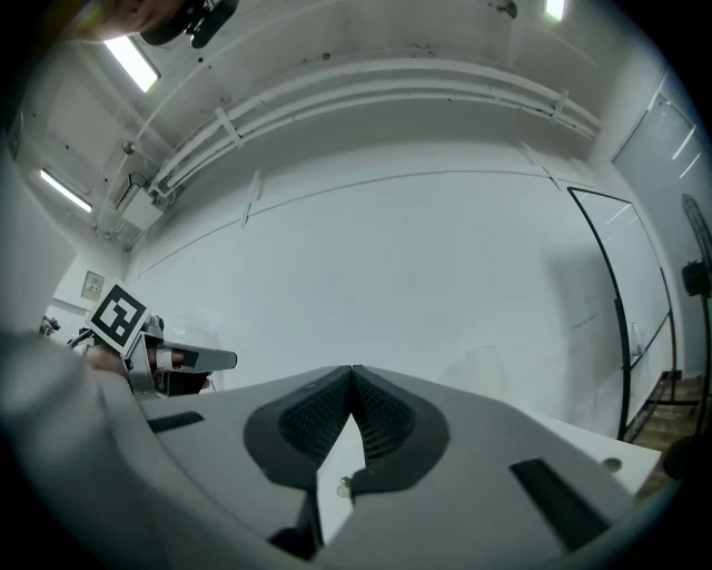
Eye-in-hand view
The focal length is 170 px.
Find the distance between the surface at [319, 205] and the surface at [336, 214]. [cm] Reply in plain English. It's about 17.0 centimeters.
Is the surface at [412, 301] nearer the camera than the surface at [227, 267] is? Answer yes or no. yes
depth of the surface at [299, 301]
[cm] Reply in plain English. Roughly 86.7 centimeters from the viewpoint.
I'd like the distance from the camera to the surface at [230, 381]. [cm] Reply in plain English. Its depth is about 79.2 centimeters.
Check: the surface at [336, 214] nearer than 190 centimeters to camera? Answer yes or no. yes
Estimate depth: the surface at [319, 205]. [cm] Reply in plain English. Somewhere near 108.5 centimeters.
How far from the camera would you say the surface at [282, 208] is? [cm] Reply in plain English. It's 116.6 centimeters away.
